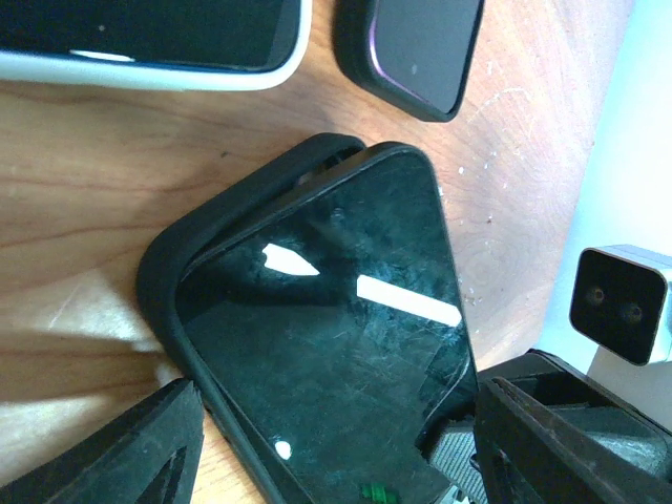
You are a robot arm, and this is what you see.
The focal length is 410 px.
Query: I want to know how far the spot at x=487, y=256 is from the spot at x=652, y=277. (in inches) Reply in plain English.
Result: The distance from the spot at x=487, y=256 to the spot at x=652, y=277 is 5.6in.
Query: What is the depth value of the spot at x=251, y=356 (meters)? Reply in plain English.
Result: The spot at x=251, y=356 sits 0.095m from the camera.
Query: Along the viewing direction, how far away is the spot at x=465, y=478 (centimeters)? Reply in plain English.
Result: In camera coordinates, the spot at x=465, y=478 has a depth of 14.6cm.
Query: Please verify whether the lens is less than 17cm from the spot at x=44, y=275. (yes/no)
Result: Yes.
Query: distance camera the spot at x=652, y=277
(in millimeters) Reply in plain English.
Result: From the viewpoint of this photo, the spot at x=652, y=277 is 160mm away.
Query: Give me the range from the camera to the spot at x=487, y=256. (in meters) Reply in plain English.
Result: The range from the camera to the spot at x=487, y=256 is 0.302m.
